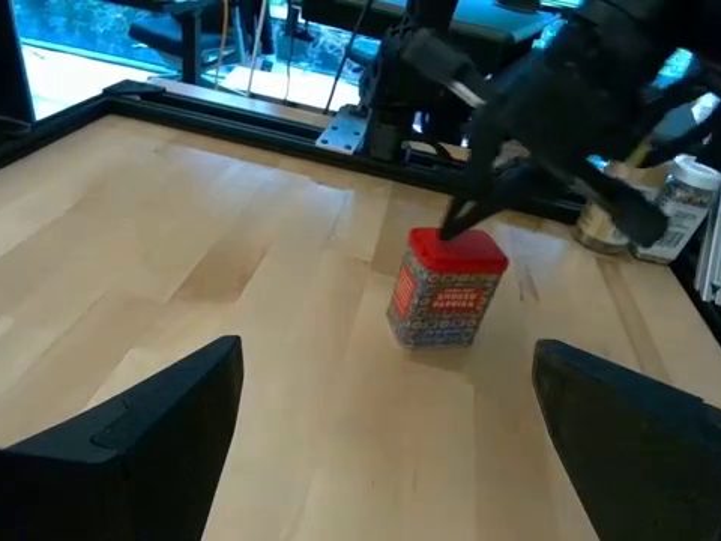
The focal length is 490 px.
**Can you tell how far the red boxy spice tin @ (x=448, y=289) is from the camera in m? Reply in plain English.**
From where the picture was taken, the red boxy spice tin @ (x=448, y=289) is about 0.341 m away.

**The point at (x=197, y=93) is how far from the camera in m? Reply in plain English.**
In camera coordinates, the point at (x=197, y=93) has a depth of 0.696 m.

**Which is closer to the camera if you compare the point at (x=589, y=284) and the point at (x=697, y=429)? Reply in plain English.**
Out of the point at (x=589, y=284) and the point at (x=697, y=429), closest to the camera is the point at (x=697, y=429).

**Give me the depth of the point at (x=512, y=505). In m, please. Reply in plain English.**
The distance from the camera to the point at (x=512, y=505) is 0.285 m.

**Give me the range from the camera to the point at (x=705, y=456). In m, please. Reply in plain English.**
In camera coordinates, the point at (x=705, y=456) has a depth of 0.064 m.

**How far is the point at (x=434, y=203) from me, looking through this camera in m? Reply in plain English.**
The point at (x=434, y=203) appears at a camera distance of 0.584 m.

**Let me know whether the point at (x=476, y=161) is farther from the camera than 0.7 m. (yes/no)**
no

